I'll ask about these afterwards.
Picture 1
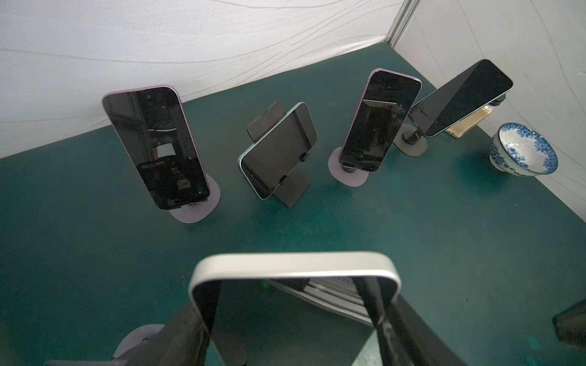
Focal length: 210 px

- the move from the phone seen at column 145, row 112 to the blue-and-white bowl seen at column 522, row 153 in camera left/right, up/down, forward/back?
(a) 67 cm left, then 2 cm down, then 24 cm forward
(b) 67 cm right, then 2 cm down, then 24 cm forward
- b
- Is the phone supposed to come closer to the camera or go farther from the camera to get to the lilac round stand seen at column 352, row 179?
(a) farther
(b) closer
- a
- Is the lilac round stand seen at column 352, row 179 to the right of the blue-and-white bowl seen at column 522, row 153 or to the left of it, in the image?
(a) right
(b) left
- b
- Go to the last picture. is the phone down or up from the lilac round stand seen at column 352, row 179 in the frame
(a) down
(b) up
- b
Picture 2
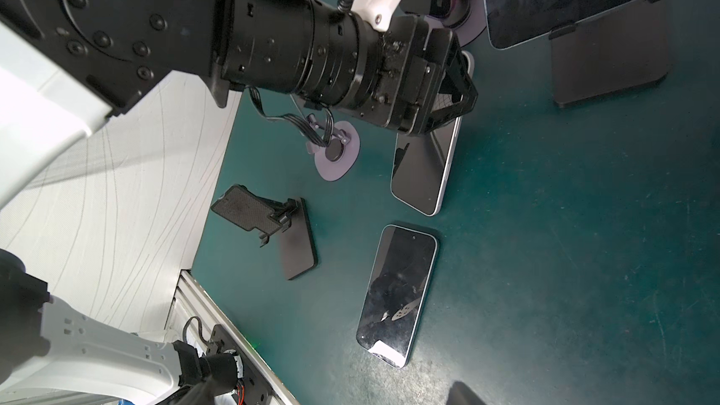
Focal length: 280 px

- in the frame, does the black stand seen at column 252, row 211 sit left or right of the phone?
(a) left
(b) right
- a
